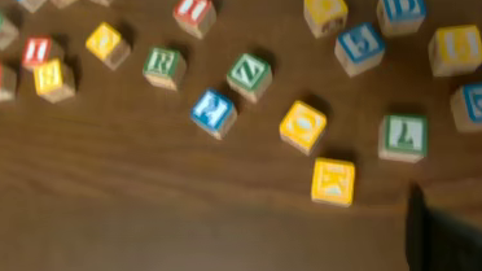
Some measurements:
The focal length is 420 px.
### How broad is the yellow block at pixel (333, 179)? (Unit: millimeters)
about 29 millimeters

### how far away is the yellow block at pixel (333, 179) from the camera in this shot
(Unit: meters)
about 0.332 meters

